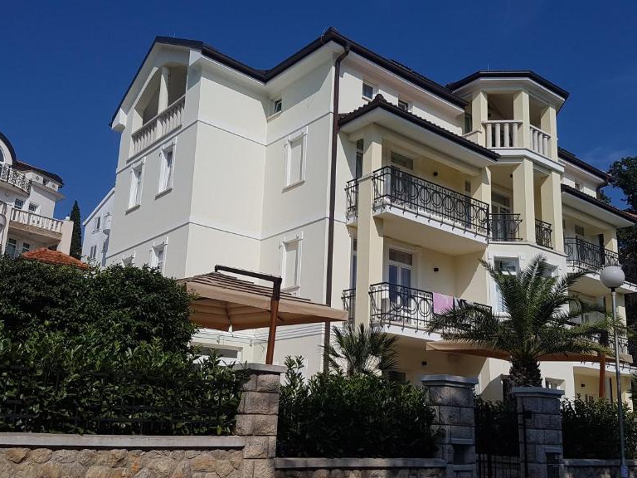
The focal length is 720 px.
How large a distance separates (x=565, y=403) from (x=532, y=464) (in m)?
3.84

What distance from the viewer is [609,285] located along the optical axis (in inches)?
565

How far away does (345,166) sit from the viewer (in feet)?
70.9

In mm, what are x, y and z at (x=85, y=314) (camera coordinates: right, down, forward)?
(-3696, 1195, 11698)

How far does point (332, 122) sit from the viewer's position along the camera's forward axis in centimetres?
2147

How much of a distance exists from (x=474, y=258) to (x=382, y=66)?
6.90 metres

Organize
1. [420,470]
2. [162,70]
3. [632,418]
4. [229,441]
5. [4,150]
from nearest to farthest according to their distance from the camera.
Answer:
[229,441] → [420,470] → [632,418] → [162,70] → [4,150]

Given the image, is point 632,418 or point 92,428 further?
point 632,418

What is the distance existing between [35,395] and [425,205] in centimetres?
1564

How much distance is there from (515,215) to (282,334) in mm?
9310

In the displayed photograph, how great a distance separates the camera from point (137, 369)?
8.86 metres

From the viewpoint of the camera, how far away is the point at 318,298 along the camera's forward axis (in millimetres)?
20165

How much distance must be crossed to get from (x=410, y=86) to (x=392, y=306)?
8132 mm

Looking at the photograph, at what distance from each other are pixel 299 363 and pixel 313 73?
13.6 m

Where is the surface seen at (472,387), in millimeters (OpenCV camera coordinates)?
(2601, 2502, 12097)

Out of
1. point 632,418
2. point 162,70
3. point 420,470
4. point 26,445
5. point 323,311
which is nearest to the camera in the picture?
point 26,445

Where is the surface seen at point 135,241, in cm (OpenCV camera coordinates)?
(-616, 10, 2474)

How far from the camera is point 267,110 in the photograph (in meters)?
24.5

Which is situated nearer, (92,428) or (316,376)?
(92,428)

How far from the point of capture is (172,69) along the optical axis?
25.6 metres

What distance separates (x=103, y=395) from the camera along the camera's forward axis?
27.7ft

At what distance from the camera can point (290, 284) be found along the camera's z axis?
21395mm
